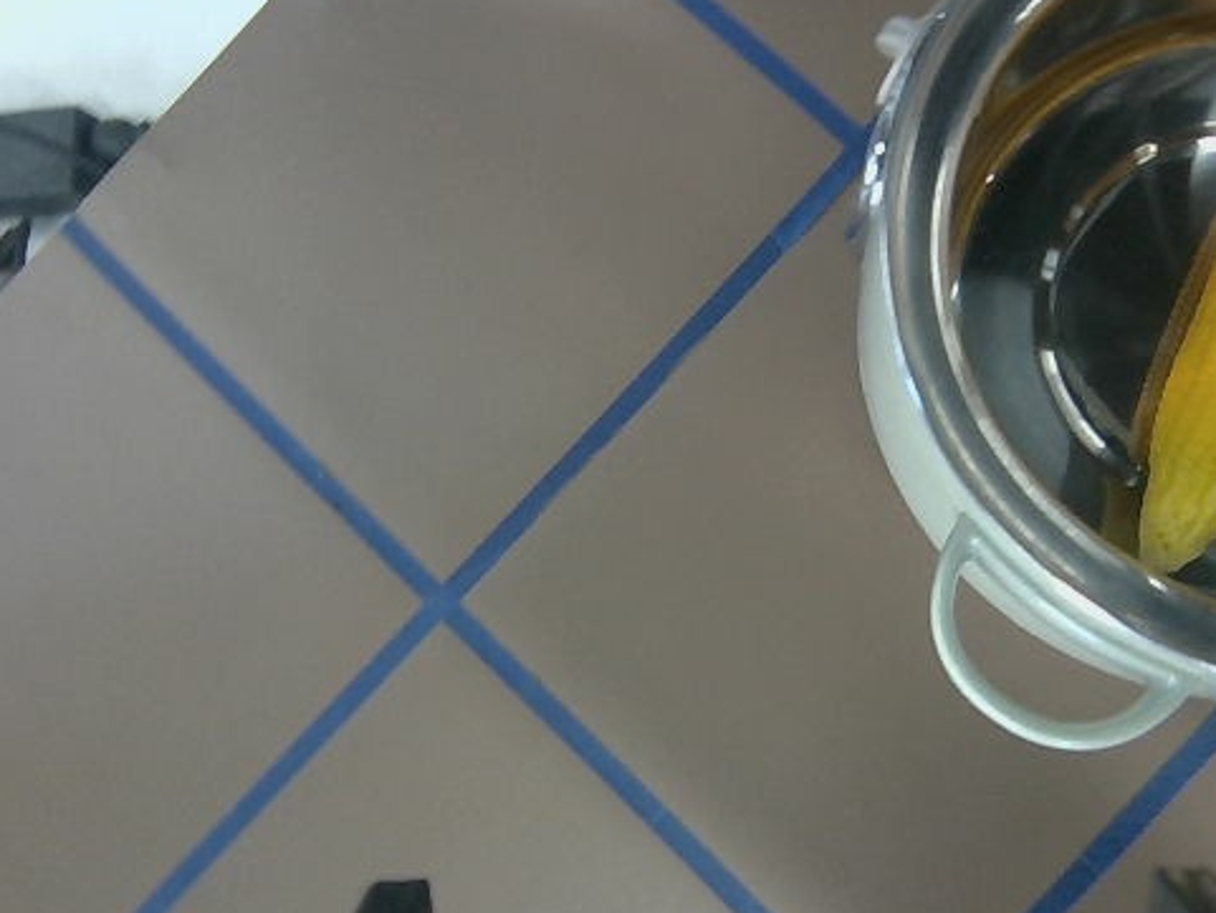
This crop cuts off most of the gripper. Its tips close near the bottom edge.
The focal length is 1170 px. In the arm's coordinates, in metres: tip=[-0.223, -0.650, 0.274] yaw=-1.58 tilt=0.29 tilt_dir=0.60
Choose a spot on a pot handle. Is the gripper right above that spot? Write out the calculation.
Pot handle: at (1095, 737)
Where the gripper would land: (850, 736)
Error right in the image ≈ 0.068 m
Error up in the image ≈ 0.009 m
Image right, in the arm's axes = (cos(yaw), sin(yaw)) = (cos(-1.58), sin(-1.58)) = (-0.009, -1.000)
Image up, in the arm's axes = (-sin(yaw), cos(yaw)) = (1.000, -0.009)
Move = error right × image right + error up × image up = 0.068 × (-0.009, -1.000) + 0.009 × (1.000, -0.009) = (0.008, -0.068) m
Target = tip + move = (-0.223, -0.650) + (0.008, -0.068) = (-0.215, -0.718) m
Distance to move = √(0.008² + (-0.068)²) = 0.068 m
Lined up (within 0.02 m)? 0.068 ≥ 0.02, so no
